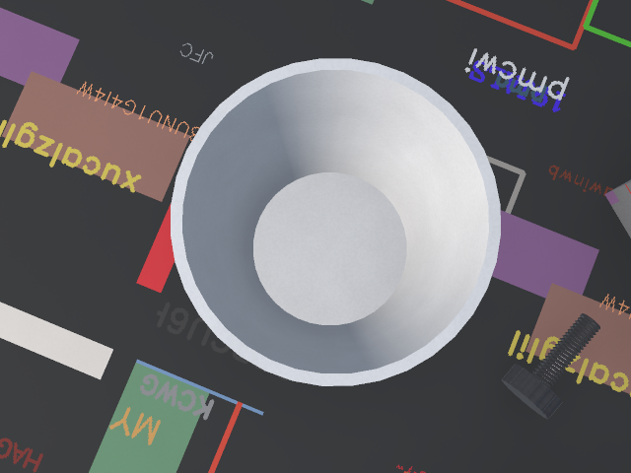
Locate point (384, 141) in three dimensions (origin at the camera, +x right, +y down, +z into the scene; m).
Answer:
(0.020, -0.028, 0.268)

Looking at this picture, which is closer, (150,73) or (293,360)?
(293,360)

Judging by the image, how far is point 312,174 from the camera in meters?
0.307

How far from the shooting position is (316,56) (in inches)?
12.42

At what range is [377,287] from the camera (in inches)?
11.94

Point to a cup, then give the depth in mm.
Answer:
[335, 222], 305 mm

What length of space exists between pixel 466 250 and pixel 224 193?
7.1 centimetres

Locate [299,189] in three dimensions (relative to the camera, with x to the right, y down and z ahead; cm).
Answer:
(-0.5, -1.6, 30.7)

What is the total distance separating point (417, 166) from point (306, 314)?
2.68 inches

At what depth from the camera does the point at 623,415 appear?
30.3 cm

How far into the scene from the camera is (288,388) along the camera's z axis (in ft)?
0.996

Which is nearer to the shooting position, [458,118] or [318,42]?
[458,118]

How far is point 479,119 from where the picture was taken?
1.028ft

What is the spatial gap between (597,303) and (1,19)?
0.228m

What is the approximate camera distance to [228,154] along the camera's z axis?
0.247 m

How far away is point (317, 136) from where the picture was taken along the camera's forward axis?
0.274 metres

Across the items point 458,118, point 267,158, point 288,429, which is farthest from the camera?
point 288,429
